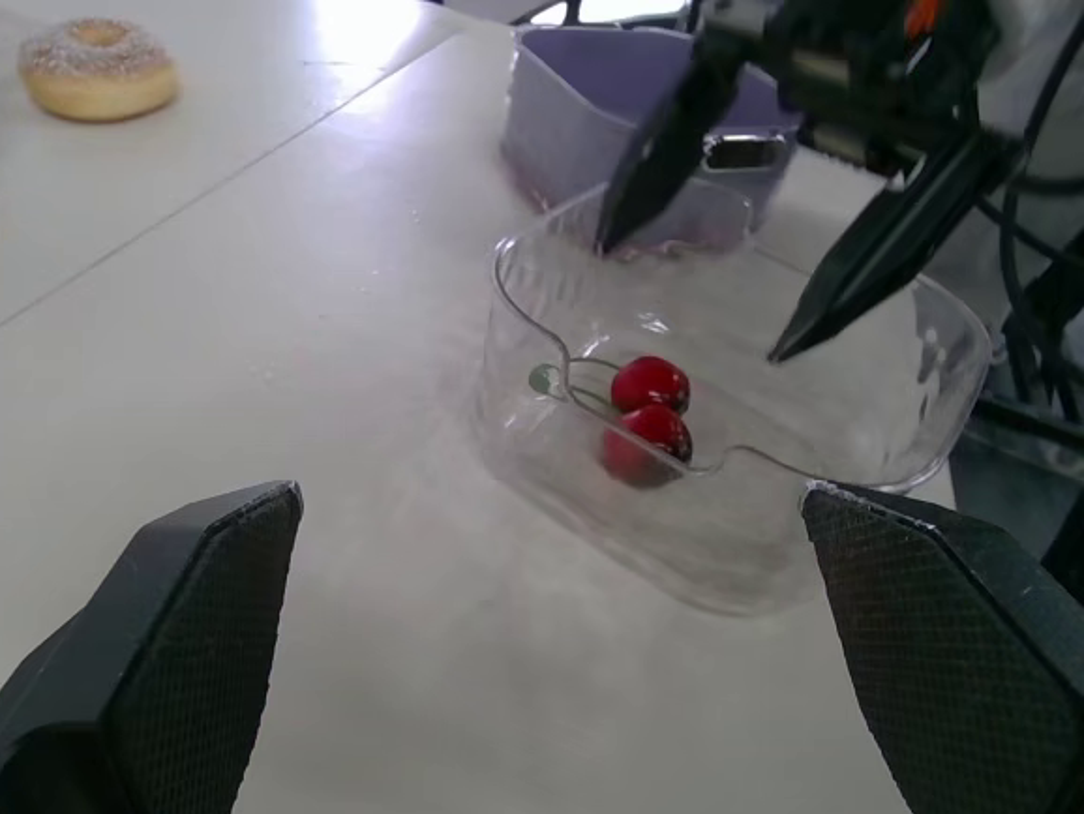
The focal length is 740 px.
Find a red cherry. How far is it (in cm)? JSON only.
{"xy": [647, 379], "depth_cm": 29.4}
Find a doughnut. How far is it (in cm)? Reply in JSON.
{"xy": [90, 70], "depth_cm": 41.0}
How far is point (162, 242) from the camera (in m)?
0.351
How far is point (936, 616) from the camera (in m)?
0.072
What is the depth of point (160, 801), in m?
0.062
